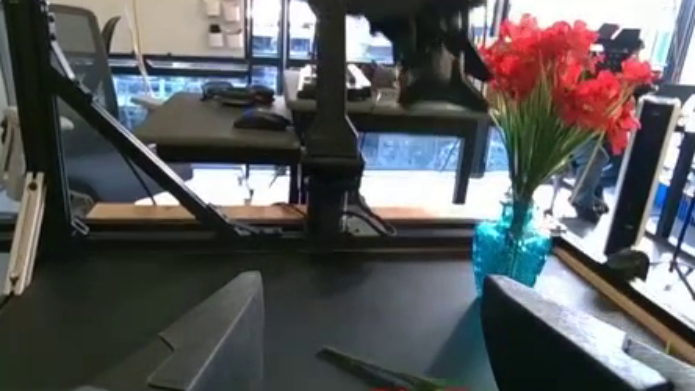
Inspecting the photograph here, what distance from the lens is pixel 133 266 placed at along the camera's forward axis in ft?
2.116

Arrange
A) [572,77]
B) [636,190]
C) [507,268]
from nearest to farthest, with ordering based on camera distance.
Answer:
[572,77] → [507,268] → [636,190]

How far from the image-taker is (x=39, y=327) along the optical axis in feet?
1.667

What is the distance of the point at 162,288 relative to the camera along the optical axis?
0.598 m

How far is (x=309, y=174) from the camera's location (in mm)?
681

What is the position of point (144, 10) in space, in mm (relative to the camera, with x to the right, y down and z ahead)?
(-1237, -1131, 3107)

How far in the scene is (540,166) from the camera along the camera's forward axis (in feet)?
1.822

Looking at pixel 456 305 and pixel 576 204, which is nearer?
pixel 456 305

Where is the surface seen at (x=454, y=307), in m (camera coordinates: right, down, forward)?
(0.128, 0.134, 0.605)

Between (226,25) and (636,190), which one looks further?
(226,25)

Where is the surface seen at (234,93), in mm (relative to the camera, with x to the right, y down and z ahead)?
(-323, -291, 1451)

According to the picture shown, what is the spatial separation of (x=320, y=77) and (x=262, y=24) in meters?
2.866

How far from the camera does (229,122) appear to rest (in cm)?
124.1

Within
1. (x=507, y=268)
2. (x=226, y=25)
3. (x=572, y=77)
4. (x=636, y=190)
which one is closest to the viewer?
(x=572, y=77)

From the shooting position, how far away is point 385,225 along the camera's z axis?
783mm

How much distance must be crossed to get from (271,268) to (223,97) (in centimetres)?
90.7

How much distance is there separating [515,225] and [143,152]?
476 mm

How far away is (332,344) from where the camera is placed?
515 millimetres

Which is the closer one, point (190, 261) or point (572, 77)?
point (572, 77)

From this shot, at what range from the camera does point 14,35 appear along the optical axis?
583 mm

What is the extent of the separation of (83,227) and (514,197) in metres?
0.565

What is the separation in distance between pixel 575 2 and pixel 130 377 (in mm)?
4147

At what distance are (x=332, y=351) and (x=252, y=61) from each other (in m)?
3.100
